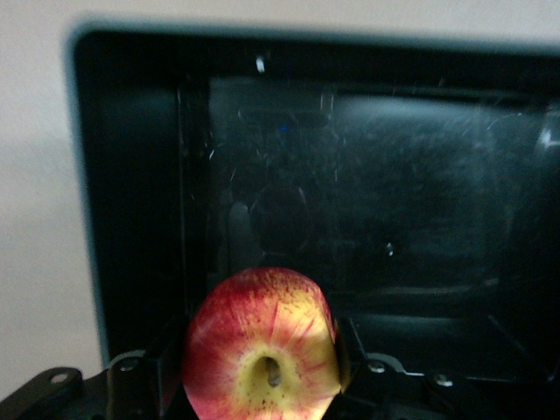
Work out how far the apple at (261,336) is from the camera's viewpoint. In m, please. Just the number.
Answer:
0.128
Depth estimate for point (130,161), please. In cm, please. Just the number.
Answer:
16.8
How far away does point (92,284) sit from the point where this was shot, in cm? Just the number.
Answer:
15.0
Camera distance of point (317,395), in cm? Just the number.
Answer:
13.0
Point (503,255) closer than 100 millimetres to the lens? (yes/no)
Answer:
no
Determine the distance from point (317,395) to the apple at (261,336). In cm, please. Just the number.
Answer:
3.2
